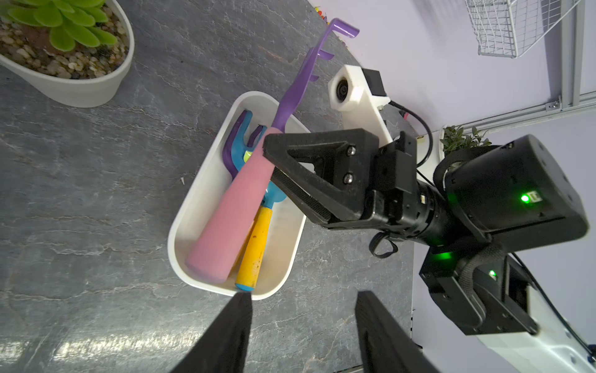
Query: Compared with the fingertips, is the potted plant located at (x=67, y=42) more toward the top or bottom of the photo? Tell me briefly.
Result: The potted plant located at (x=67, y=42) is closer to the top edge than the fingertips.
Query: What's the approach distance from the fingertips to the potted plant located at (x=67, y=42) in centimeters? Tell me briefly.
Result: Approximately 11.0 cm.
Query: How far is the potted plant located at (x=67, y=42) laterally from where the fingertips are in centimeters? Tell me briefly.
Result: 16.3 cm to the left or so.
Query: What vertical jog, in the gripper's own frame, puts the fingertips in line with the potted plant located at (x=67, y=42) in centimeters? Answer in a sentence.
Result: Moving 10.5 cm up aligns it.
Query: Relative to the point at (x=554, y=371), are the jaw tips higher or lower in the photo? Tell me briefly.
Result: The jaw tips are higher in the photo.
